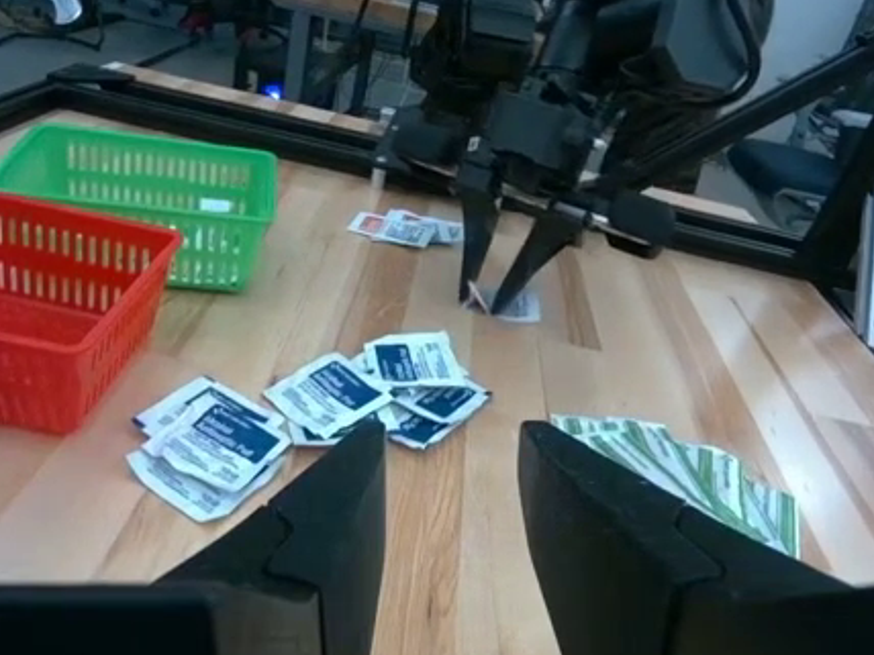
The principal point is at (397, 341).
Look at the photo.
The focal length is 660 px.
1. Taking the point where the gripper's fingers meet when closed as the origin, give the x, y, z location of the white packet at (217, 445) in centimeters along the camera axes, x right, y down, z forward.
(-9.0, 2.7, 18.4)
